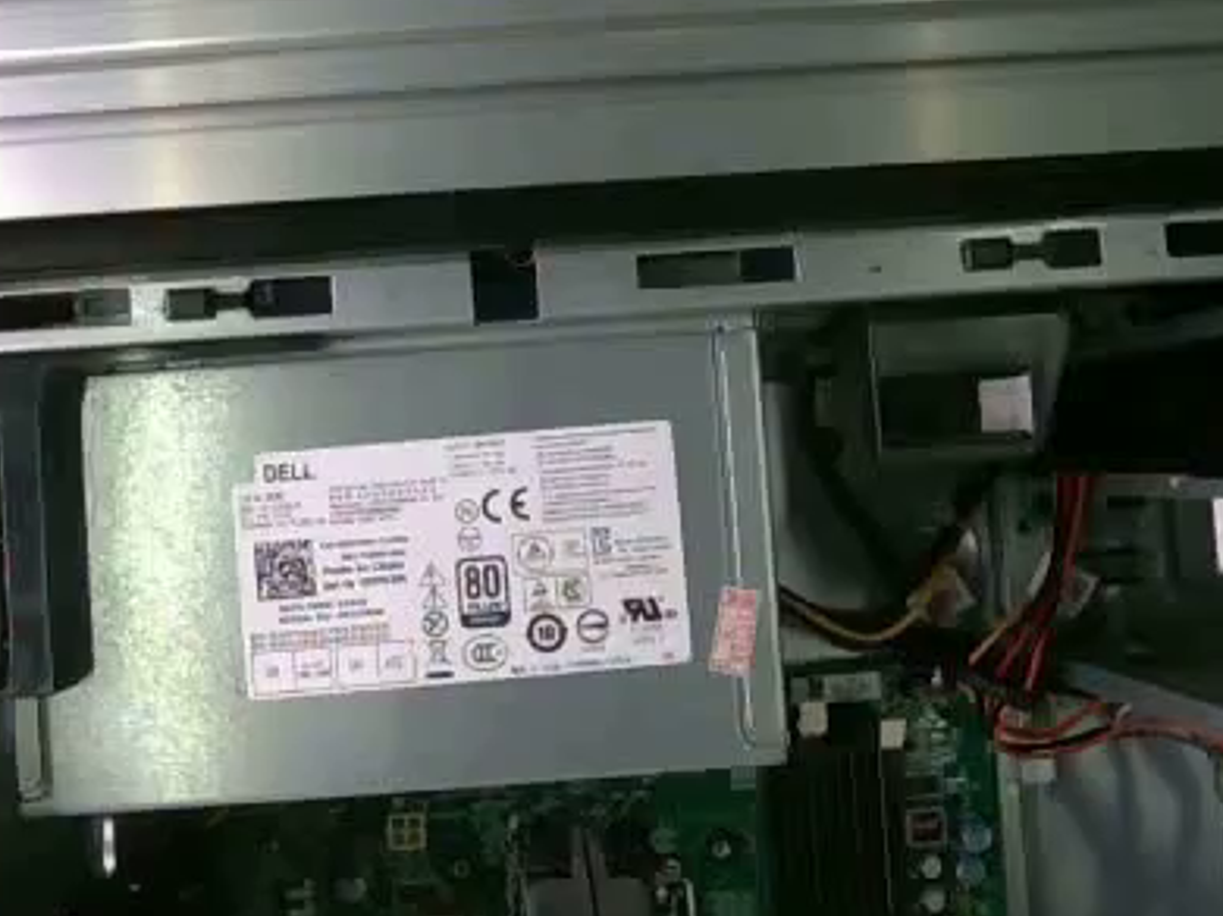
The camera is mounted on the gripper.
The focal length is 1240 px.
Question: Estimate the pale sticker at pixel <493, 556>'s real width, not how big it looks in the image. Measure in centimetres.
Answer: about 4.2 cm

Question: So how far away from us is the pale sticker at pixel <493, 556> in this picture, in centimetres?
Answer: about 21.6 cm

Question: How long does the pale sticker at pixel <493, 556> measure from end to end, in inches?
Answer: about 3.0 in

